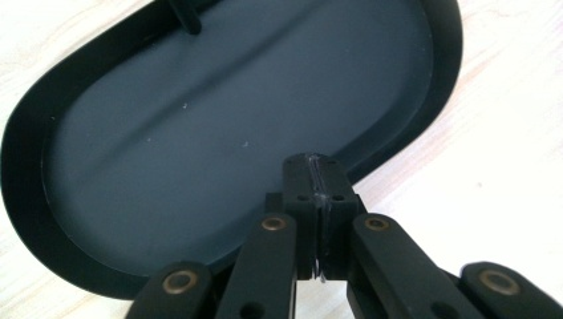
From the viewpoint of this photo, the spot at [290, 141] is 8.0 inches away.
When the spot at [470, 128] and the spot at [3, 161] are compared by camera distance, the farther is the spot at [470, 128].
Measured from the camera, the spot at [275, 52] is 7.9 inches away.
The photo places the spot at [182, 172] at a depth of 7.8 inches.
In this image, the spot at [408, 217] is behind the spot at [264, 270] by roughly 6.3 inches.
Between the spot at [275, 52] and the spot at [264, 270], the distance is 6.8 inches.
